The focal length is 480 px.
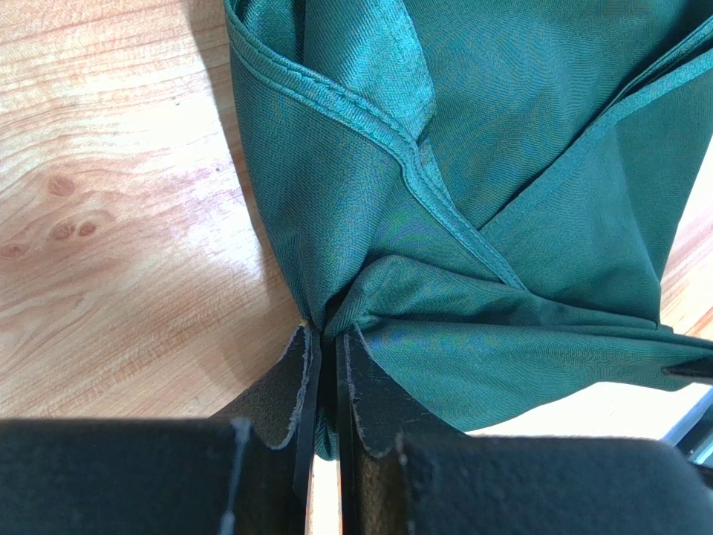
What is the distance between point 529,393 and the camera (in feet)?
0.665

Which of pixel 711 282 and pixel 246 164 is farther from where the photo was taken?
pixel 711 282

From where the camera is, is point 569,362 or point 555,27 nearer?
point 555,27

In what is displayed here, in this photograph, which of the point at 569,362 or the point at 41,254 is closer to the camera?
the point at 41,254

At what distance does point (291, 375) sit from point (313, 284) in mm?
44

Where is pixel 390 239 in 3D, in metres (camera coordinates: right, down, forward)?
(0.011, -0.009, 0.158)

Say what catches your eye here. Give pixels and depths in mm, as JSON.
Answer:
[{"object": "dark green woven cloth napkin", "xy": [486, 189], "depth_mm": 179}, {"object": "light wooden table", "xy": [17, 223], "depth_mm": 106}]

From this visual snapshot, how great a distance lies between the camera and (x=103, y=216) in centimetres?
11.5

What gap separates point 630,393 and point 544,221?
0.146 meters

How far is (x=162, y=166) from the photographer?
12.0 centimetres

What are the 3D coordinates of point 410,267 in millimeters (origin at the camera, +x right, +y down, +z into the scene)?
(18, 0, 162)

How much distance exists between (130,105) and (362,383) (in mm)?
85

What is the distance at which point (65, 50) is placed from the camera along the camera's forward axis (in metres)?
0.103

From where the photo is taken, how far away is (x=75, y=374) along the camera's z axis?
12.0 cm

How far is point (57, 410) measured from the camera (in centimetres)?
12.0

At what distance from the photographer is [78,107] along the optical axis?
0.351ft

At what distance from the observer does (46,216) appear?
4.26 inches

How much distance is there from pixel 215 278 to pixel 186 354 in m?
0.023
